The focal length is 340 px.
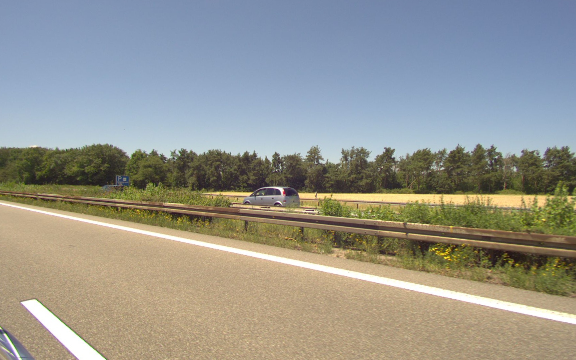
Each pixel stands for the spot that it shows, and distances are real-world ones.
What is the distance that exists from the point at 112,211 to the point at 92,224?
10.7 feet

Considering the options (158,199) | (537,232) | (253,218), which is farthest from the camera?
(158,199)

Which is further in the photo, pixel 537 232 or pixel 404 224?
pixel 404 224

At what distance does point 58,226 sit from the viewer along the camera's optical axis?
1092cm

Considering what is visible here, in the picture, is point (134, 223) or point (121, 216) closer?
point (134, 223)

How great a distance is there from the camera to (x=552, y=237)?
494 cm

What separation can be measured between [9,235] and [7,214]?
7849 millimetres

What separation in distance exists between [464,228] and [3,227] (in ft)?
41.8

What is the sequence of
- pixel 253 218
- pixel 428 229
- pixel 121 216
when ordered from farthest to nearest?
pixel 121 216 > pixel 253 218 > pixel 428 229

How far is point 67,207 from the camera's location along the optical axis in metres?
16.8

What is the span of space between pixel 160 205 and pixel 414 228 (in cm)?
869

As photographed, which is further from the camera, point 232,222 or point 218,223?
point 218,223

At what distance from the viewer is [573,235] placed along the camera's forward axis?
15.6 ft

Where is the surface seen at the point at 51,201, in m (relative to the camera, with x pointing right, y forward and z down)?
(-15.23, 21.15, 1.32)

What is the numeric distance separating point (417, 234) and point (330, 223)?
185cm

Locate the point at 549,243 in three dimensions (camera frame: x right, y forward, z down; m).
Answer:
(3.77, 4.99, 0.88)

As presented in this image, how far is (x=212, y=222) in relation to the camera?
1277 cm

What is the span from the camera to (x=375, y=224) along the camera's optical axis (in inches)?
260

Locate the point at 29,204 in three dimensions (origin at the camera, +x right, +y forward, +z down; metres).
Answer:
(-16.74, 21.18, 1.53)

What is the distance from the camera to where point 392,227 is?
6468 mm

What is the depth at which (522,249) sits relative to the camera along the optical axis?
17.0 feet

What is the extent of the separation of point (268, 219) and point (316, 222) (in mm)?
1433

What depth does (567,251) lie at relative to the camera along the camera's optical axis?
191 inches
